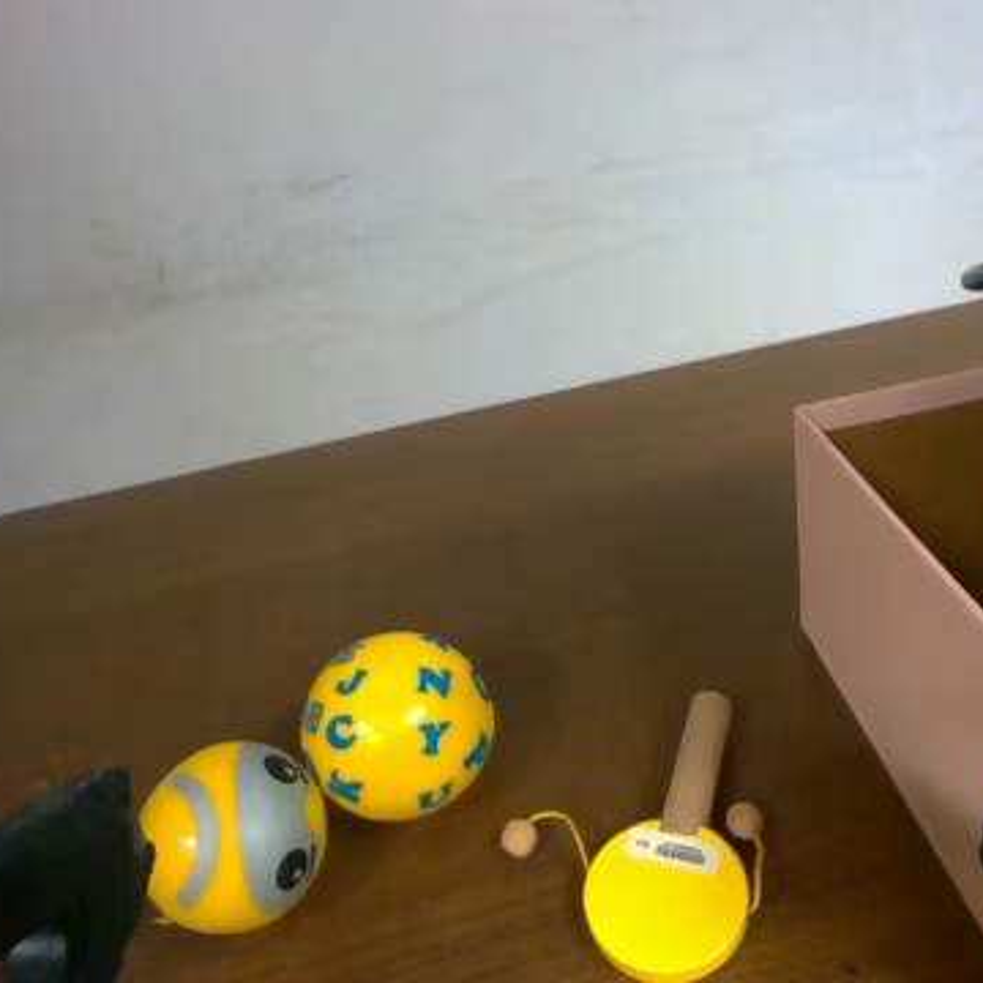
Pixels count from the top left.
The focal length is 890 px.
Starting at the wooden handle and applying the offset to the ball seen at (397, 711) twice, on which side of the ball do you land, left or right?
left

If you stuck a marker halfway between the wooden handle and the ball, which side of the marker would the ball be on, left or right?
left

